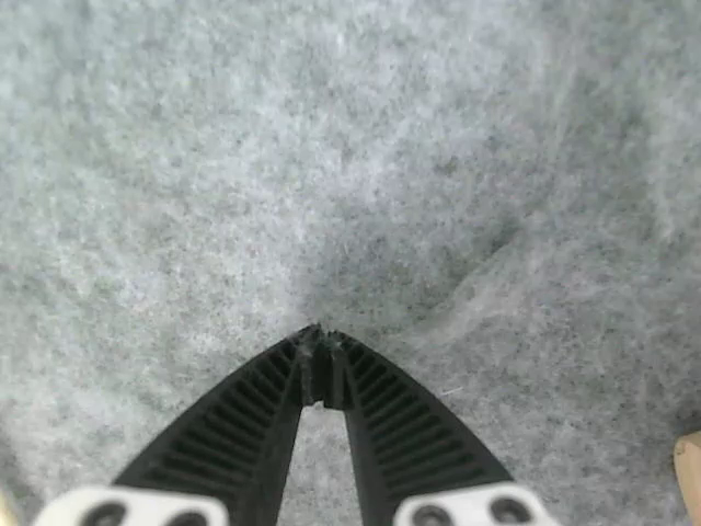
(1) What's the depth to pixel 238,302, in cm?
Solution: 11.8 cm
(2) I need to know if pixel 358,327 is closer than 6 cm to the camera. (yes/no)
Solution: no
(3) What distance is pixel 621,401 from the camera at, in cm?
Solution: 12.8 cm
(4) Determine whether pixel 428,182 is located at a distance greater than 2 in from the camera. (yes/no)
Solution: yes
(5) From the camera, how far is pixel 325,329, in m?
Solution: 0.121 m
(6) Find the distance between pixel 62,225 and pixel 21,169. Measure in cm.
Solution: 1.4 cm
